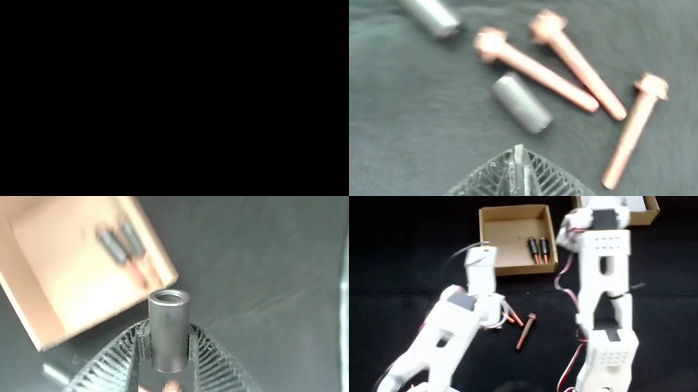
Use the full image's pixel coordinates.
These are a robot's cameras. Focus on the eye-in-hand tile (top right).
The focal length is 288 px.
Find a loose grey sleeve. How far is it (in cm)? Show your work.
Pixel: (520, 102)
Edge pixels: (499, 78), (544, 129)
Apparent size = sqrt((544 - 499)^2 + (129 - 78)^2) = 68 px
Actual size ≈ 3.9 cm
Depth = focal length * actual size / apparent size = 288 * 3.9 / 68 = 16.5 cm
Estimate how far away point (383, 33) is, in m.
0.152
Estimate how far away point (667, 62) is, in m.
0.168
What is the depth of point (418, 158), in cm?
16.9
